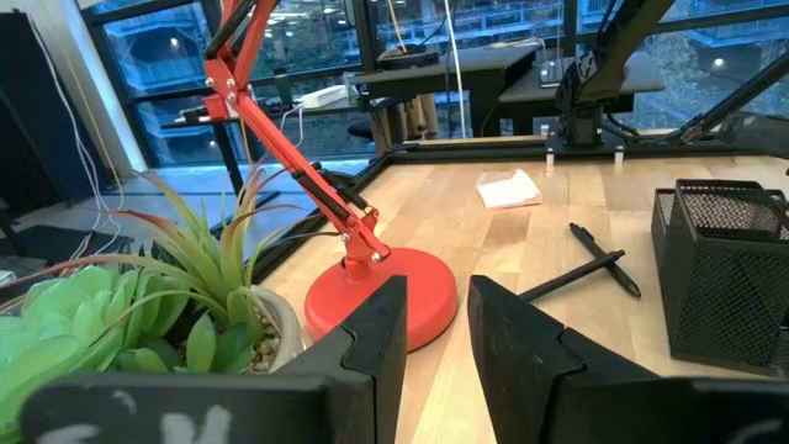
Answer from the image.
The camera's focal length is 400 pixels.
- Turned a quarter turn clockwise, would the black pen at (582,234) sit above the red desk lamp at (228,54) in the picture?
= no
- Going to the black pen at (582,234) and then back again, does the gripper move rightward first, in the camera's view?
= yes
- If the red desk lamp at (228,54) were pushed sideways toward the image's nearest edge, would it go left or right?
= left
